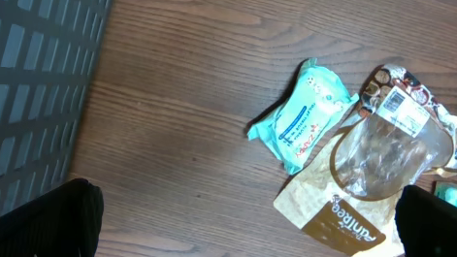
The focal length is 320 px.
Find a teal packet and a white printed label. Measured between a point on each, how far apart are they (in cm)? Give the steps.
Teal packet: at (291, 128), depth ≈ 35.3 cm
White printed label: at (399, 110), depth ≈ 35.4 cm
Offset in the image plane ≈ 12.3 cm
Depth offset = 35.4 - 35.3 = 0.1 cm
Total distance = √(offset in the image plane² + depth offset²) = √(12.3² + 0.1²) = 12.3 cm
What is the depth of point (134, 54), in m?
0.38
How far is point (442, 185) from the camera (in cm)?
38.1
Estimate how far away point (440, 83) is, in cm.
39.9
